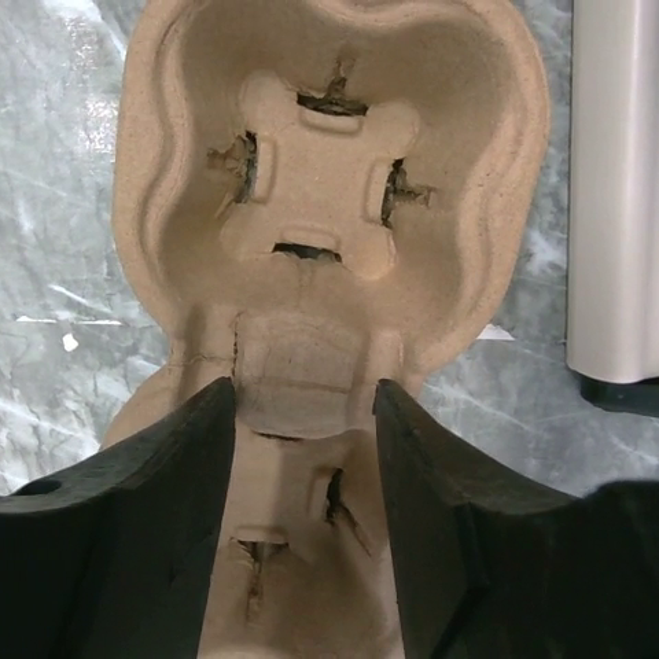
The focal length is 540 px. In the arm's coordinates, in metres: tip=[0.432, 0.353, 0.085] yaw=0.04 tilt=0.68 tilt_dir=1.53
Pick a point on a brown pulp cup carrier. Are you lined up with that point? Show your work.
Brown pulp cup carrier: at (330, 158)
Spot straight below the gripper: (304, 393)
Offset right in the picture ≈ 0.010 m
Offset up in the picture ≈ 0.067 m
Picture right, in the arm's axes = (cos(yaw), sin(yaw)) = (cos(0.04), sin(0.04)) = (0.999, 0.040)
Picture up, in the arm's axes = (-sin(yaw), cos(yaw)) = (-0.040, 0.999)
Move = offset right × picture right + offset up × picture up = 0.010 × (0.999, 0.040) + 0.067 × (-0.040, 0.999) = (0.007, 0.067) m
New position = tip + move = (0.432, 0.353) + (0.007, 0.067) = (0.439, 0.420) m
Distance to move = √(0.007² + 0.067²) = 0.067 m
Lined up (within 0.02 m)? 0.067 ≥ 0.02, so no
